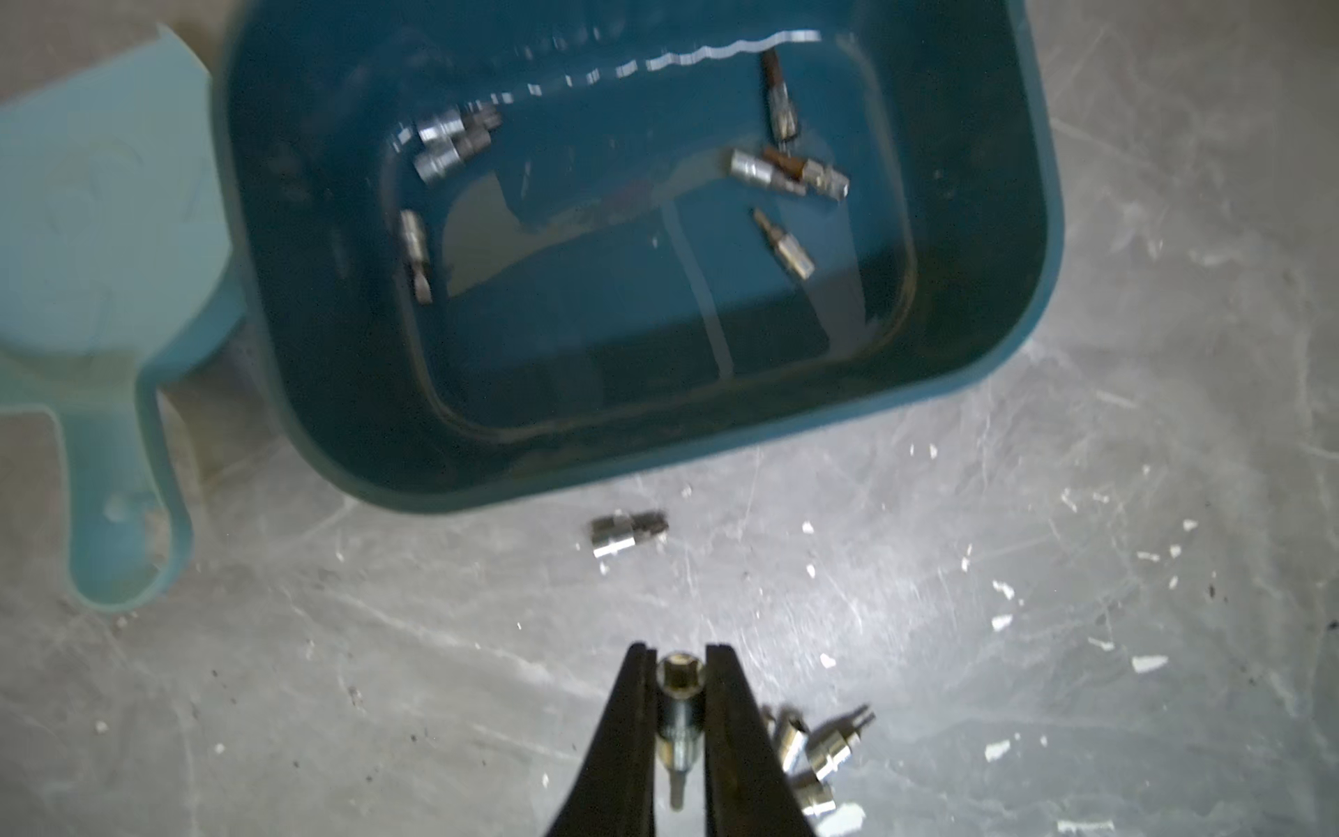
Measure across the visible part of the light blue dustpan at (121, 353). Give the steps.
Real span ≈ 21.2 cm
Opposite edges: (121, 56), (121, 609)
Span in pixels = 609 − 56 = 553 px
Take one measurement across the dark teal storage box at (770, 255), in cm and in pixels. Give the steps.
Real span ≈ 24.6 cm
Opposite edges: (240, 255), (1059, 255)
Span in pixels = 1059 − 240 = 819 px
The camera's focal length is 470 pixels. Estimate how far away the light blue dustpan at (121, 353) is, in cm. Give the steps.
Distance from the camera = focal length × real span ÷ span in pixels = 470 × 21.2 ÷ 553 = 18.0 cm
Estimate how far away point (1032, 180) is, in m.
0.147
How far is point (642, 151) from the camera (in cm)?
20.4
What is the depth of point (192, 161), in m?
0.199
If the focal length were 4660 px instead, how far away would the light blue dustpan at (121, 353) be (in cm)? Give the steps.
Distance from the camera = focal length × real span ÷ span in pixels = 4660 × 21.2 ÷ 553 = 178.6 cm
